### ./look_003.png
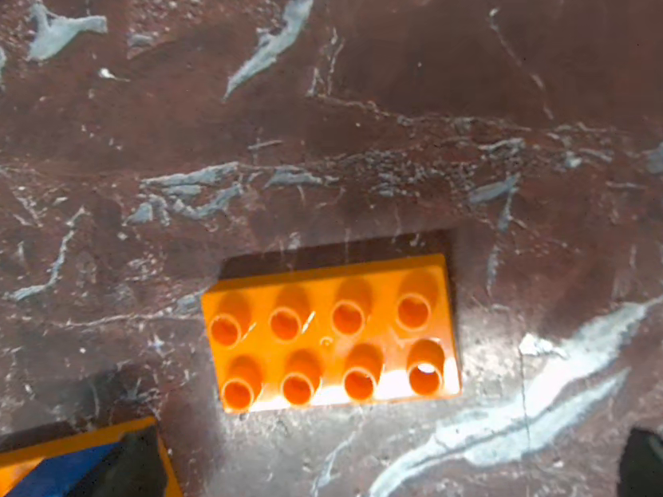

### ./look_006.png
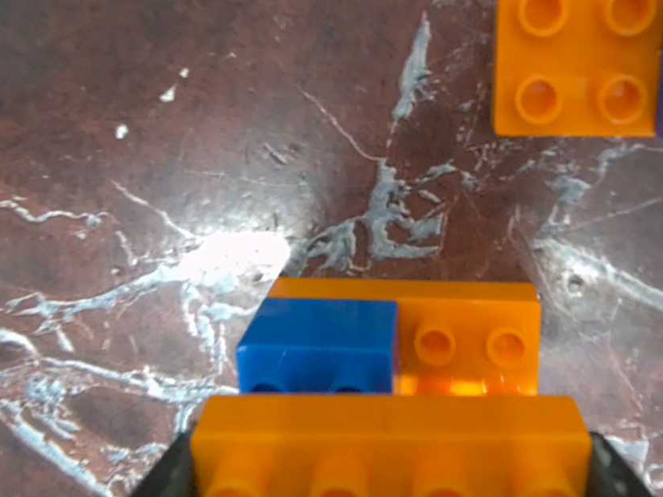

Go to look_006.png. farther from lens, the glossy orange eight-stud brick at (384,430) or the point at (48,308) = the point at (48,308)
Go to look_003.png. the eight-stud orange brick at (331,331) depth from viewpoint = 14.3 cm
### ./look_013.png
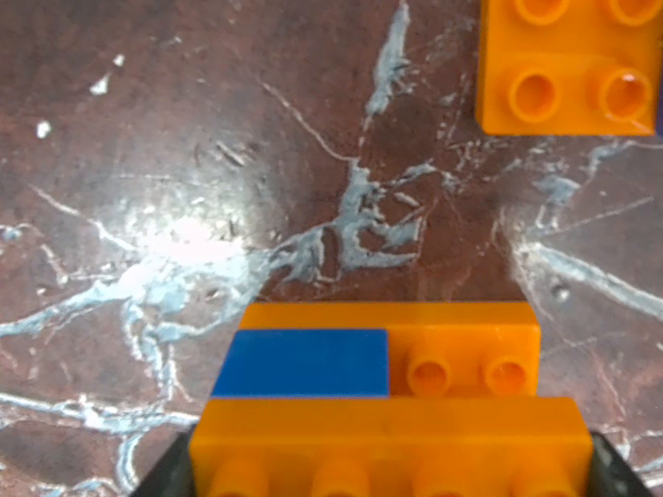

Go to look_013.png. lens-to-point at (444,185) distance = 11.2 cm
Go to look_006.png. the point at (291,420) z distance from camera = 9.5 cm
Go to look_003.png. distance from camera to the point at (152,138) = 15.0 cm
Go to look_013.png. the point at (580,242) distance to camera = 11.4 cm
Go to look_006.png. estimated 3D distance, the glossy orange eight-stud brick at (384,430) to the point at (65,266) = 10.1 cm
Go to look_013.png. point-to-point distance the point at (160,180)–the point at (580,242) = 9.1 cm
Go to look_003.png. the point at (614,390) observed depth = 13.8 cm
